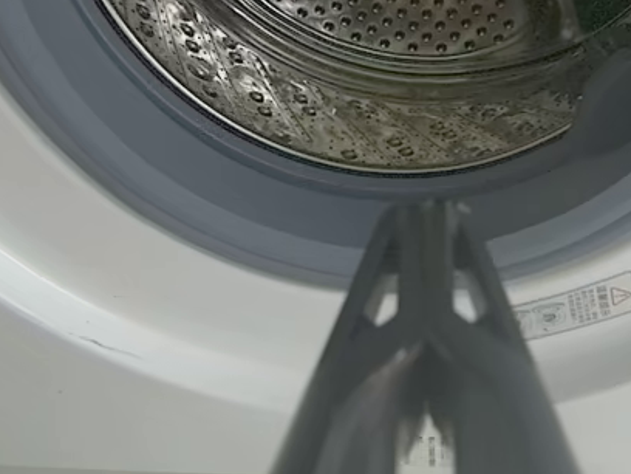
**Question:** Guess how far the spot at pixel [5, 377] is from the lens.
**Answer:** The spot at pixel [5, 377] is at a depth of 44.0 centimetres.

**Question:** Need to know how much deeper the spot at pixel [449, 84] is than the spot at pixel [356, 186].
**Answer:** From the viewpoint, the spot at pixel [449, 84] is farther than the spot at pixel [356, 186] by approximately 31.3 centimetres.

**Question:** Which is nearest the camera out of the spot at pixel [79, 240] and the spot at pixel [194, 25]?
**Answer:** Comparing the spot at pixel [79, 240] and the spot at pixel [194, 25], the smaller distance from the camera belongs to the spot at pixel [79, 240].

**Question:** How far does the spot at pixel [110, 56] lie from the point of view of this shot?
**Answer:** The spot at pixel [110, 56] lies at roughly 38.5 centimetres from the camera.

